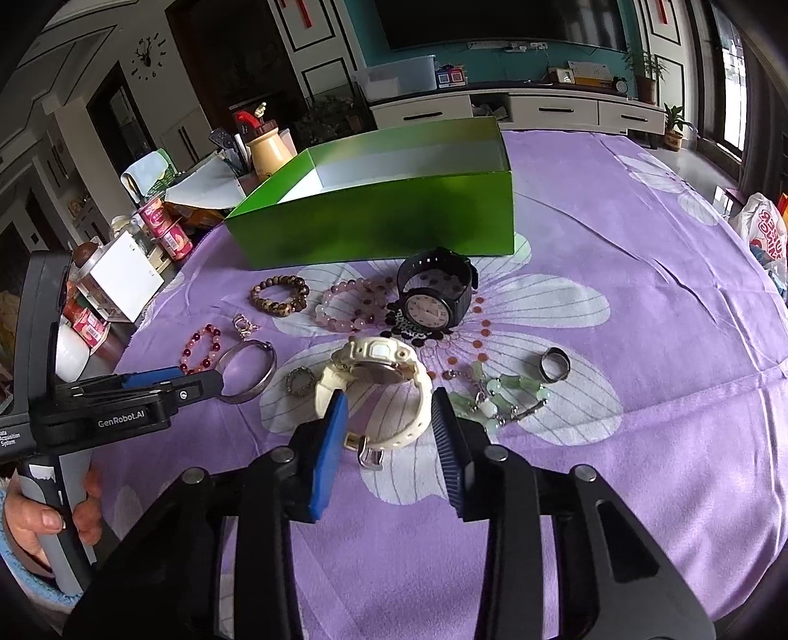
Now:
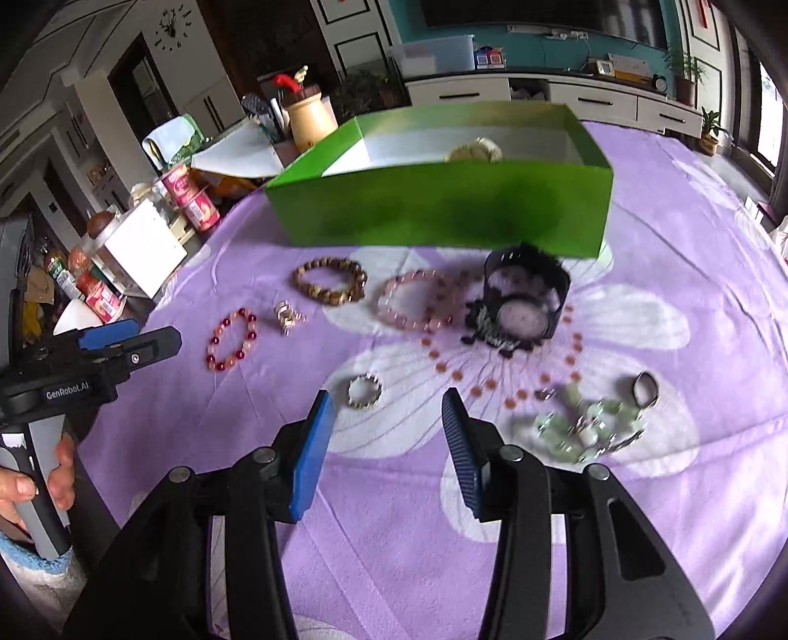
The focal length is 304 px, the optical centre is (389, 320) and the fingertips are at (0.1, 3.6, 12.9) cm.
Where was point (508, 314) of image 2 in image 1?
[414, 308]
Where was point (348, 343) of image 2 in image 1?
[291, 345]
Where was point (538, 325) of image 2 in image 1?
[443, 316]
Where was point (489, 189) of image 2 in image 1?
[414, 203]
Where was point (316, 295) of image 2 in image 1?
[267, 308]
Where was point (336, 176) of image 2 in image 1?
[285, 203]
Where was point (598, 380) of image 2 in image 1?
[505, 359]
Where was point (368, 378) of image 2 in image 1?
[304, 370]
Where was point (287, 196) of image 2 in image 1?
[245, 225]
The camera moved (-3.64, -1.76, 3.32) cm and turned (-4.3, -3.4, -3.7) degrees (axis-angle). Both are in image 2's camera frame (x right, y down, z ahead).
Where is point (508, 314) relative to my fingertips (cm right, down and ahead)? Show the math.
Same point in image 1: (414, 308)
Lens distortion: too large to triangulate
Depth: about 15.5 cm
Right of the camera: about 6.4 cm
Down from the camera: about -0.3 cm
Offset = (right, down, depth) - fingertips = (6.4, -0.3, 15.5) - (0.1, 3.6, 12.9) = (6.3, -3.9, 2.6) cm
Between the fingers? no
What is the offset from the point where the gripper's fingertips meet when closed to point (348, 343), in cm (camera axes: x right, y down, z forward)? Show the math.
Same point in image 1: (291, 345)
Lens distortion: too large to triangulate
Depth: about 19.8 cm
Right of the camera = (x - centre x) * depth / focal length = (348 - 389) * 19.8 / 304 = -2.7 cm
Down from the camera = (y - centre y) * depth / focal length = (343 - 320) * 19.8 / 304 = 1.5 cm
Offset = (right, down, depth) - fingertips = (-2.7, 1.5, 19.8) - (0.1, 3.6, 12.9) = (-2.8, -2.1, 6.9) cm
Between the fingers? no
